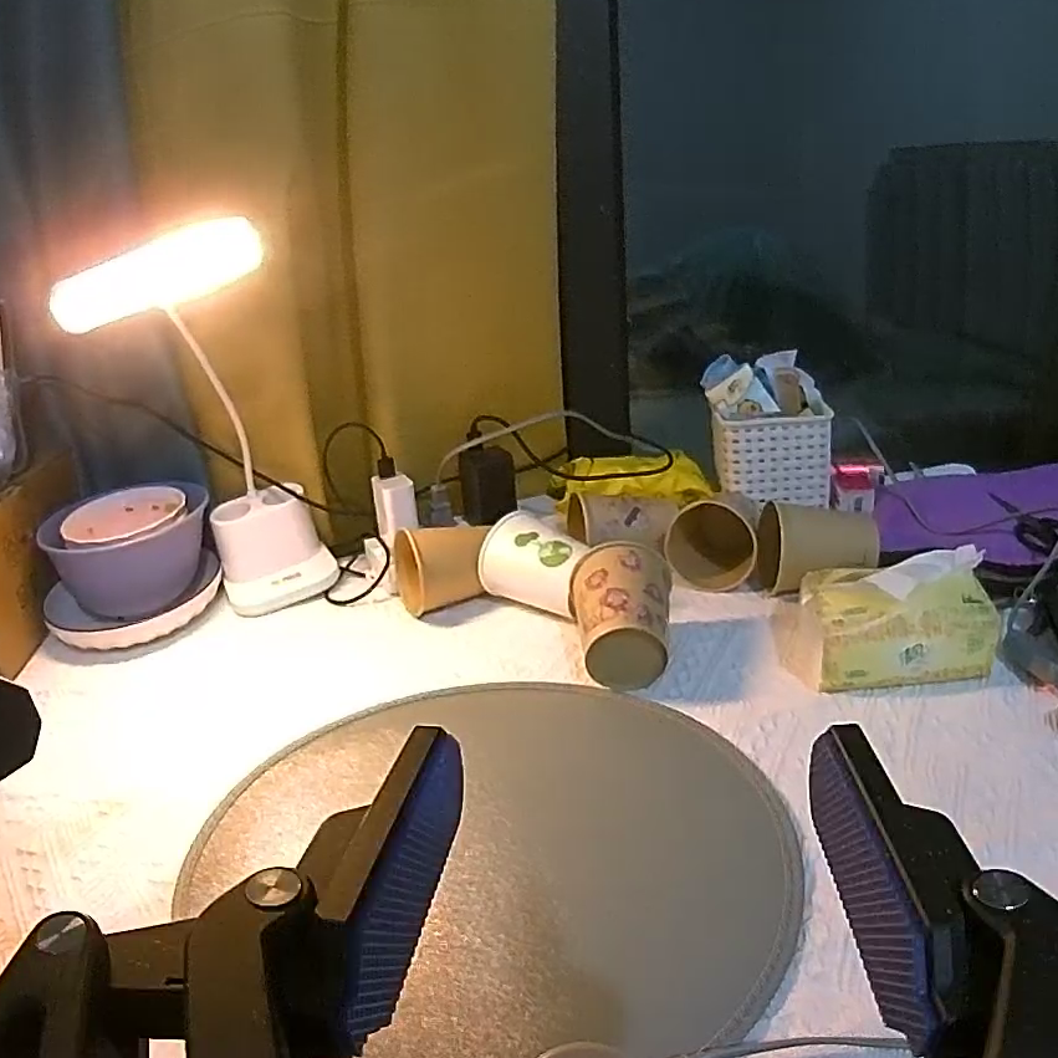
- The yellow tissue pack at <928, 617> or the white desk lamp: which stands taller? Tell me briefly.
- The white desk lamp is taller.
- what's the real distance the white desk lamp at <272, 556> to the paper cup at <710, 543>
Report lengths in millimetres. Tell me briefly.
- The distance is about 376mm.
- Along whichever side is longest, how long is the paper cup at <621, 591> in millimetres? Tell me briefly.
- close to 101mm
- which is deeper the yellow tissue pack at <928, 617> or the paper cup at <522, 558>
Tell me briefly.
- The farther one is the paper cup.
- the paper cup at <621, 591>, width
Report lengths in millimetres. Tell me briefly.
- That'd be about 58mm.
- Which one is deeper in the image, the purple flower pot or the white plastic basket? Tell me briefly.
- The white plastic basket is deeper.
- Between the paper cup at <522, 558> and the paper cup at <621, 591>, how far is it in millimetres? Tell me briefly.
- Roughly 104mm in a straight line.
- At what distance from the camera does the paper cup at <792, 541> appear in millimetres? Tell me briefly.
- The depth is 551mm.
